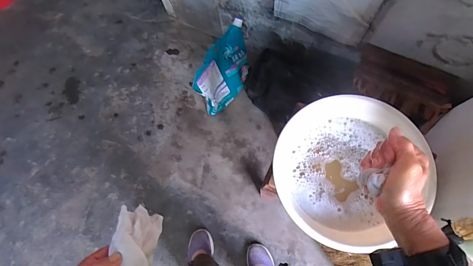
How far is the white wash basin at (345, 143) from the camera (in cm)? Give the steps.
Opposite edges: (272, 173), (437, 173)
Actual size ≈ 37.2 cm
Size in pixels = 437 − 272 = 165 px
Focal length ≈ 280 px
Distance = focal length × actual size / size in pixels = 280 × 37.2 / 165 = 63.1 cm
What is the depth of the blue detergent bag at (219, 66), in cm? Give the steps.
Opposite edges: (242, 20), (201, 95)
Actual size ≈ 34.6 cm
Size in pixels = √((242 − 201)² + (95 − 20)²) = 85 px
Distance = focal length × actual size / size in pixels = 280 × 34.6 / 85 = 114.0 cm
